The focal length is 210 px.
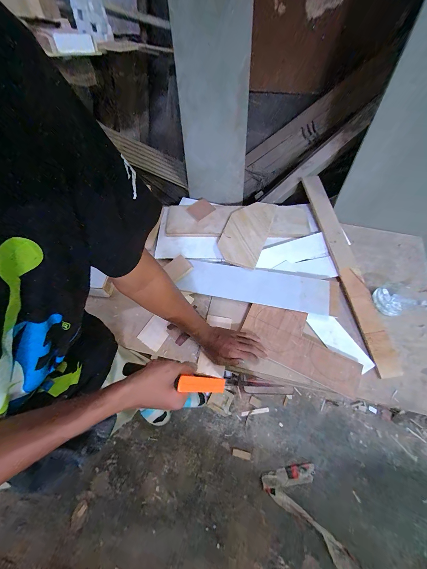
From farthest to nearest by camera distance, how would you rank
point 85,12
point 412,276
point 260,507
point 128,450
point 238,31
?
1. point 128,450
2. point 260,507
3. point 412,276
4. point 238,31
5. point 85,12

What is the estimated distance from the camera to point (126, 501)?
1.046 m

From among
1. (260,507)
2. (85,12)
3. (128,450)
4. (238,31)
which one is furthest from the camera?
(128,450)

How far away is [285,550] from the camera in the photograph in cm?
92.6

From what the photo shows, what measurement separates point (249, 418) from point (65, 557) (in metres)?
1.012

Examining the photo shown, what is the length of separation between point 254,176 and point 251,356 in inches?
35.55

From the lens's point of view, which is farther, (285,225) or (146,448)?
(146,448)

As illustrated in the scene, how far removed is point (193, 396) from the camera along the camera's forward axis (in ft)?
3.888

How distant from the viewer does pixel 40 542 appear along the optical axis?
3.223 feet

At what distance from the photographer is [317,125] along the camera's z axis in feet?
2.667

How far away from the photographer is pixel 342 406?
3.810ft

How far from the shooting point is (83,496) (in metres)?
1.049

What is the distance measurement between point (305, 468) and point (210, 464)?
0.467 m

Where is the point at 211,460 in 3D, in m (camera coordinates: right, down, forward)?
(-0.010, 0.907, 1.105)

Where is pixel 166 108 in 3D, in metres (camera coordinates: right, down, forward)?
(-0.174, -0.646, 0.786)

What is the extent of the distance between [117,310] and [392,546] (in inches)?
58.67

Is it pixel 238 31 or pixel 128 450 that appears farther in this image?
pixel 128 450

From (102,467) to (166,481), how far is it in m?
0.341

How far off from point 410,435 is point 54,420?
1552mm

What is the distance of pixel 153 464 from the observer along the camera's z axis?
111.3 cm

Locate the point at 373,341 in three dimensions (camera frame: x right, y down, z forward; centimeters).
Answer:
(41.5, 14.8, 55.7)

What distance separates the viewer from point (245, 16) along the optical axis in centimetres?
50.0

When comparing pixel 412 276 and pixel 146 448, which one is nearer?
pixel 412 276
